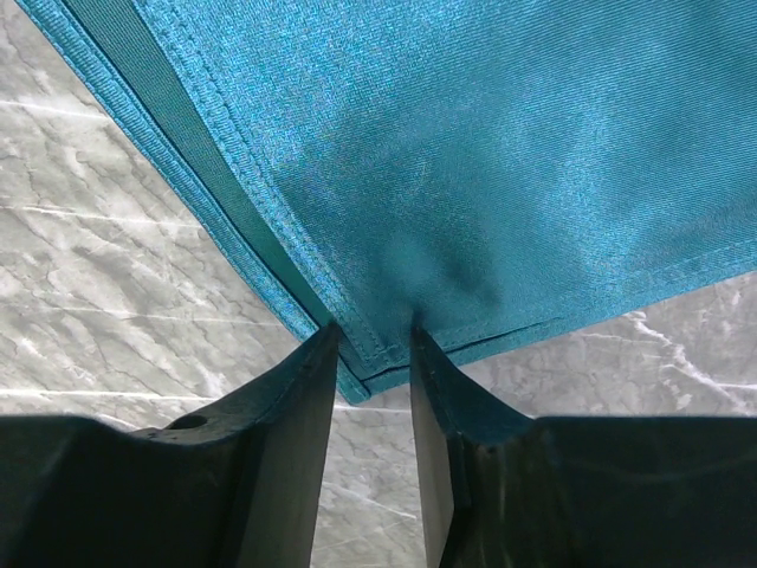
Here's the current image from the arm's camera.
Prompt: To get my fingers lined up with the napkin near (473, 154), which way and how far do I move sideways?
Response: Right 1.0 inches.

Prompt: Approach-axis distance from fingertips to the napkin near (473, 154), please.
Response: Approx. 0.7 inches.

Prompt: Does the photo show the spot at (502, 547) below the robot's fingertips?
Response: Yes.

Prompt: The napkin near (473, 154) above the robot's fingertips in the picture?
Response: Yes.

